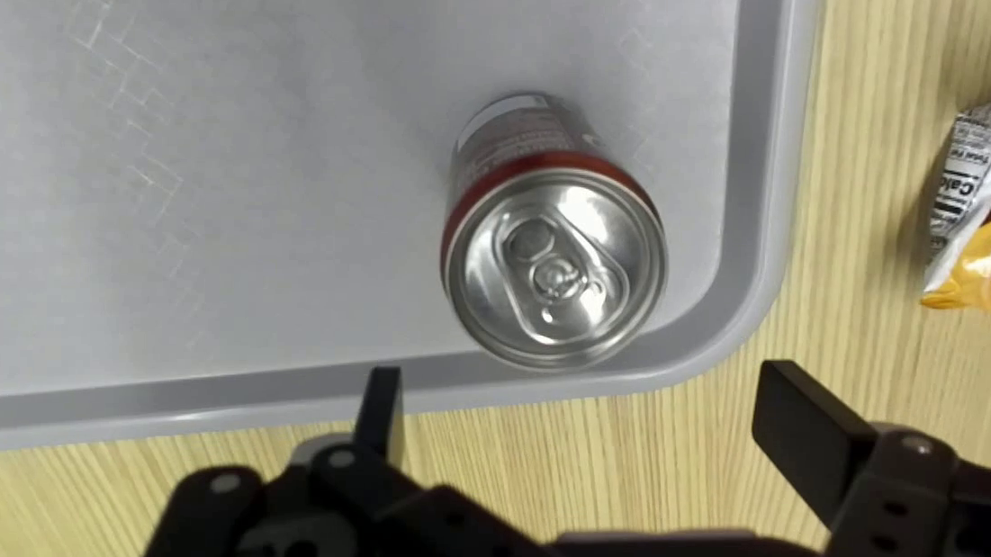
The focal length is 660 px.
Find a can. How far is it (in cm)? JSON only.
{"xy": [552, 262], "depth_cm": 15.8}
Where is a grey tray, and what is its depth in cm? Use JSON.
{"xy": [159, 172], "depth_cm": 25.5}
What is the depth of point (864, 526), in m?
0.09
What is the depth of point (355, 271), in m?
0.27
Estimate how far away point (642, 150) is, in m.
0.25
